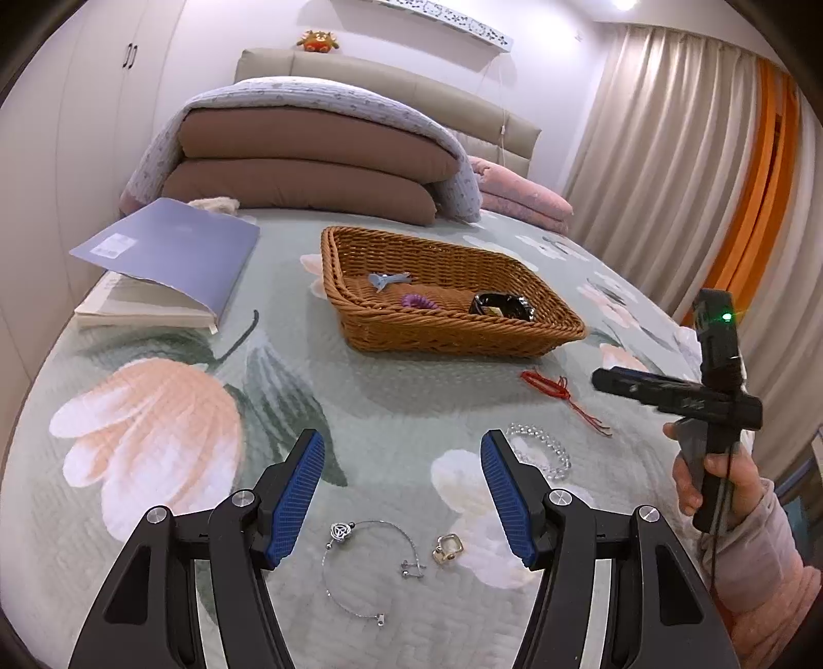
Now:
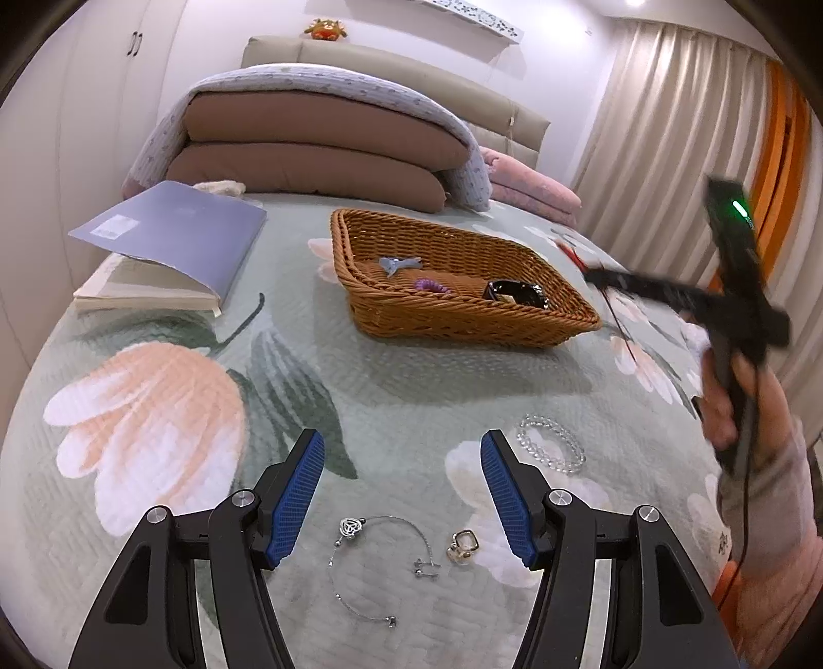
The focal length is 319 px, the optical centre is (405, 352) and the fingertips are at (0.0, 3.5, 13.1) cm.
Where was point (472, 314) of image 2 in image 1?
[457, 328]
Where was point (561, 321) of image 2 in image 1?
[546, 332]
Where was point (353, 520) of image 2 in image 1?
[343, 524]
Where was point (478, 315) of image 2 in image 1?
[463, 329]
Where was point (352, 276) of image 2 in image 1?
[340, 294]
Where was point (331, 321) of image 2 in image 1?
[323, 337]
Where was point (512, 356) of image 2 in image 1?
[499, 367]
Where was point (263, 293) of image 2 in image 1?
[258, 310]
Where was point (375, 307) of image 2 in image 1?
[363, 324]
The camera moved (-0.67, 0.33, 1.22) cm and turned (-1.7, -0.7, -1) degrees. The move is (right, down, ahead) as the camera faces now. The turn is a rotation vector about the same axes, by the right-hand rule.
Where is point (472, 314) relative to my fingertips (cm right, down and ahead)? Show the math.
In image 1: (457, 328)
Lens distortion: too large to triangulate
Depth by eye: about 24.7 cm
Right of the camera = (x - centre x) * depth / focal length = (472 - 405) * 24.7 / 319 = 5.2 cm
Down from the camera = (y - centre y) * depth / focal length = (314 - 352) * 24.7 / 319 = -2.9 cm
Offset = (right, down, depth) - fingertips = (5.2, -2.9, 24.7) - (0.0, 3.5, 13.1) = (5.2, -6.4, 11.6) cm
Would closing now pinch that exact spot? no
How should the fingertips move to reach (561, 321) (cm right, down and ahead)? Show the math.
In image 1: (546, 332)
Lens distortion: too large to triangulate
Depth by eye: about 27.8 cm
Right of the camera: about 15.0 cm
Down from the camera: about -2.9 cm
Offset = (right, down, depth) - fingertips = (15.0, -2.9, 27.8) - (0.0, 3.5, 13.1) = (15.0, -6.4, 14.7) cm
Would closing now pinch that exact spot? no
